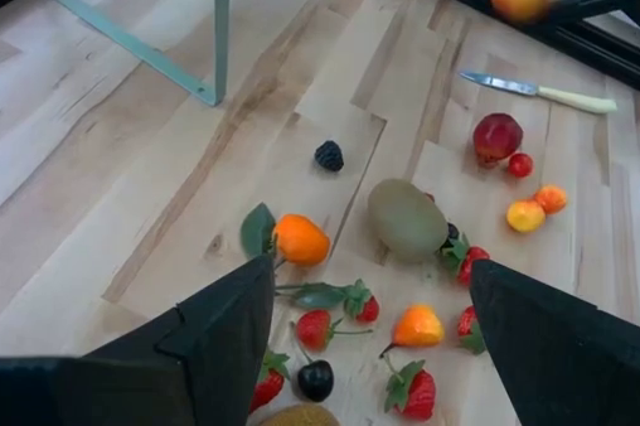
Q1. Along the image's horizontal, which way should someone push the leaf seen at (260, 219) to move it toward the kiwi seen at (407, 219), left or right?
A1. Right.

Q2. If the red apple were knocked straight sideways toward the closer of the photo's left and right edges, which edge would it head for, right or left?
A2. Right.

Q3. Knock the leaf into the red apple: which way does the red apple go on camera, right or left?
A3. Right.

